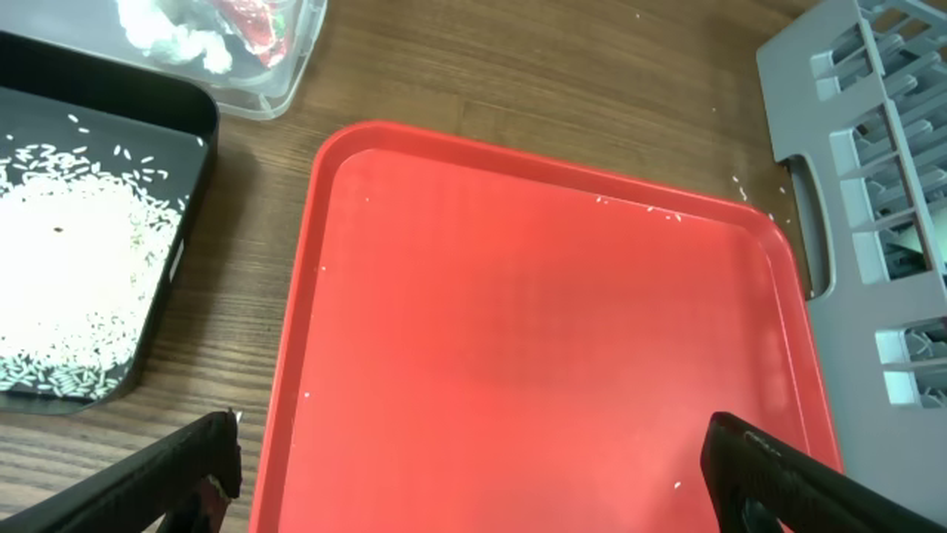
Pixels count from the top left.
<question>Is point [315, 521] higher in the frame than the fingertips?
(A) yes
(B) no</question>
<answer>B</answer>
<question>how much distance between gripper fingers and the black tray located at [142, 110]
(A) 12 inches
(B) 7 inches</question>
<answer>A</answer>
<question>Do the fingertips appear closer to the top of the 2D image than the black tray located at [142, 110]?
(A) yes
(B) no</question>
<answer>B</answer>
